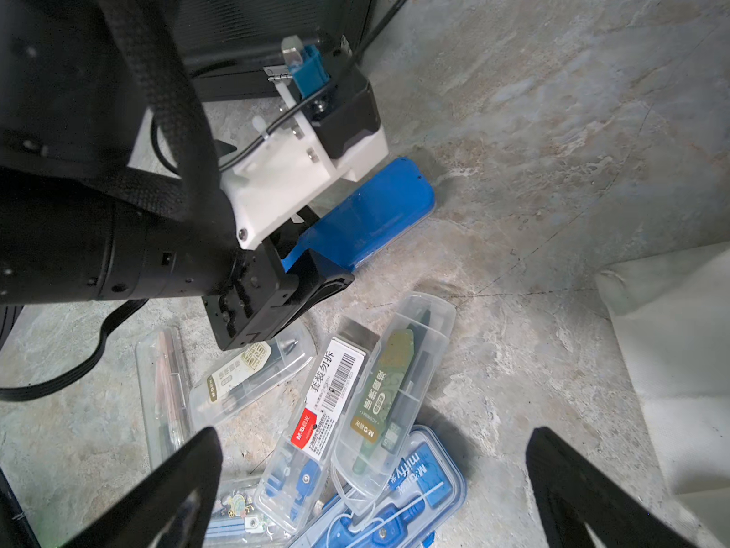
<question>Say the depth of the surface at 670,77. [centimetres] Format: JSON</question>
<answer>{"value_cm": 21.6}</answer>
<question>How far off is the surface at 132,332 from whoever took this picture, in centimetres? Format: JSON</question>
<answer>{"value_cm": 35.0}</answer>
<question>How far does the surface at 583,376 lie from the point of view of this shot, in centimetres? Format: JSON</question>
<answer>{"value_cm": 19.6}</answer>
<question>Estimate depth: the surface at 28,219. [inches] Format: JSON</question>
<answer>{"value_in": 3.9}</answer>
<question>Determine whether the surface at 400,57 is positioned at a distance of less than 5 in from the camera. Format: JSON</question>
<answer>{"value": false}</answer>
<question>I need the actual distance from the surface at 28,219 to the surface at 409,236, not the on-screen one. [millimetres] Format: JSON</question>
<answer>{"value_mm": 216}</answer>
